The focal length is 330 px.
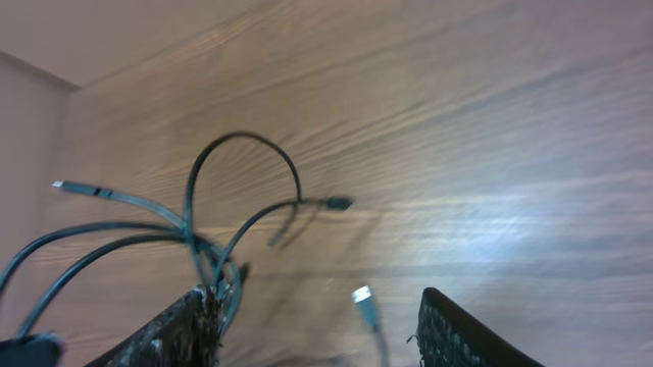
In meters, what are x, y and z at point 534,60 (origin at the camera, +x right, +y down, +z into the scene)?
(0.227, -0.130, 0.353)

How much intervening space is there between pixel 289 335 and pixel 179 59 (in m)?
0.545

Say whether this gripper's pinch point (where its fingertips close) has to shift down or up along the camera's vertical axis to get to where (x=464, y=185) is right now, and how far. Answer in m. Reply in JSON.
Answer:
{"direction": "up", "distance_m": 0.031}

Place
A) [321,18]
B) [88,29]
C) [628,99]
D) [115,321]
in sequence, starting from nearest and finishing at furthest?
[628,99] < [321,18] < [115,321] < [88,29]

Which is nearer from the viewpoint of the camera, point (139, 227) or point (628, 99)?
point (628, 99)

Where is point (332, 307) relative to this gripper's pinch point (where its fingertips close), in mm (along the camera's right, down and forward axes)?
(10, 113, 295)

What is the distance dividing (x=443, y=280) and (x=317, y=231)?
0.518 ft

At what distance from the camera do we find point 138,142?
63.9cm

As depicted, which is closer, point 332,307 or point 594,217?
point 594,217

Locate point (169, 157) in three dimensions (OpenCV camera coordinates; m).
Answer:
(-0.272, -0.043, 0.585)

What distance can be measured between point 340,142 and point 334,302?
200 millimetres

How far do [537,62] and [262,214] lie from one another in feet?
1.235

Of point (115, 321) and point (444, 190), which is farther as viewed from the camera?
point (115, 321)

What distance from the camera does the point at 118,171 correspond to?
64.4 cm

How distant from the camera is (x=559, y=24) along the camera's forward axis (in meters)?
0.350

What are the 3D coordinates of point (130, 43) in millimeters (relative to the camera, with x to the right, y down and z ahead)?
(-386, -276, 655)

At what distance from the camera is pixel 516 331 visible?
0.305m

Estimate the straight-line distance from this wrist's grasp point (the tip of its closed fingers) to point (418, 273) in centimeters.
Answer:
28.7

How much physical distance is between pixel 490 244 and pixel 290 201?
9.68 inches

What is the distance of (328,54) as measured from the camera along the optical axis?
0.481 meters

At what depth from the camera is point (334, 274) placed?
39.7 centimetres

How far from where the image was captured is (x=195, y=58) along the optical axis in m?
0.619

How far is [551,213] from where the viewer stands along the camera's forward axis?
0.314m

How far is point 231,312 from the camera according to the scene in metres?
0.450

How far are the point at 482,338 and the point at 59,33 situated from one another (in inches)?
32.86

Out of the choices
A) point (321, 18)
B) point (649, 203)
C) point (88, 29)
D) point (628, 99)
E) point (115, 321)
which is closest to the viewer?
point (649, 203)

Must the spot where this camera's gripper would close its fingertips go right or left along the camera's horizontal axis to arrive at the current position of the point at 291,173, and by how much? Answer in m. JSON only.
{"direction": "left", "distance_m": 0.044}
